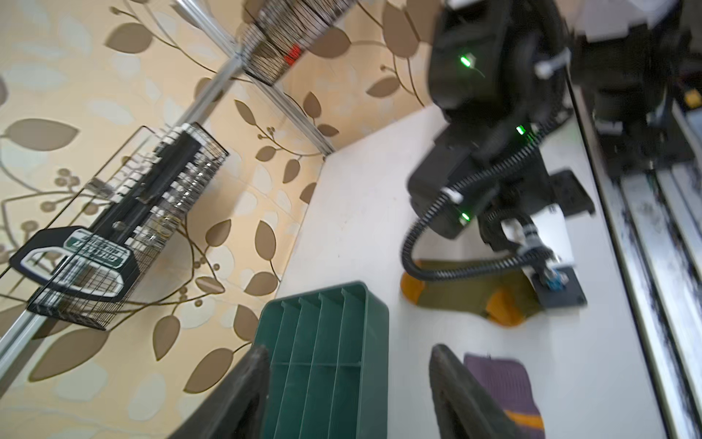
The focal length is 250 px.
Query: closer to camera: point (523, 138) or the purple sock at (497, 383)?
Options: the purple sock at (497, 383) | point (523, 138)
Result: point (523, 138)
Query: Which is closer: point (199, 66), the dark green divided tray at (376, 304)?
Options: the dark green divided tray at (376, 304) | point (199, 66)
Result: the dark green divided tray at (376, 304)
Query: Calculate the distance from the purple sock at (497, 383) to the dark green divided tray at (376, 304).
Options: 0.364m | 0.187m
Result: 0.187m
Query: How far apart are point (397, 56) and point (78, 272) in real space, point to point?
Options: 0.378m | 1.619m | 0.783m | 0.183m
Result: 0.783m
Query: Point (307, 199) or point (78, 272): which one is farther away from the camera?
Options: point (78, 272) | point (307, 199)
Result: point (307, 199)
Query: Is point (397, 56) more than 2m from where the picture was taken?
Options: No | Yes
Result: No
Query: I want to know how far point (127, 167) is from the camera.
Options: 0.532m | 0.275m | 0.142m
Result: 0.532m
